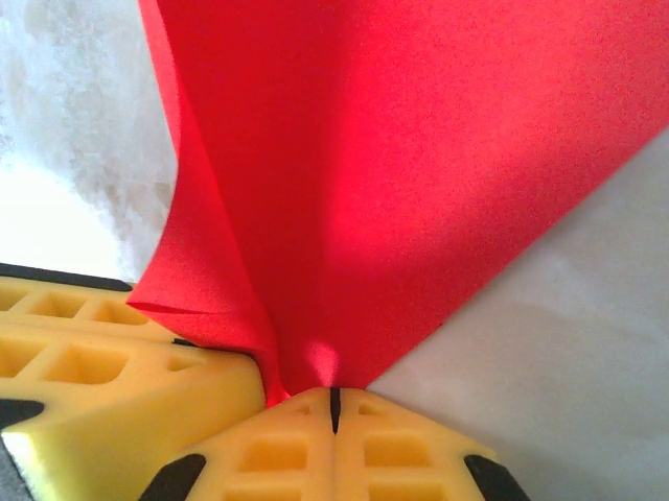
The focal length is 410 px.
distance from the point at column 137, row 113 to the point at column 160, row 53 (centimeters) ... 2.3
the point at column 160, row 53 camera depth (centimeters) ... 10.9
line length the point at column 479, row 245 to the point at column 167, row 469 (centimeters) ... 5.9
distance from camera to the point at column 167, row 469 (centimeters) ... 6.0
the point at column 440, row 182–the point at column 427, row 375 distance (centimeters) ... 3.7
foreground pick, the point at column 440, row 182 vs the point at column 137, row 113 ... point at column 440, row 182
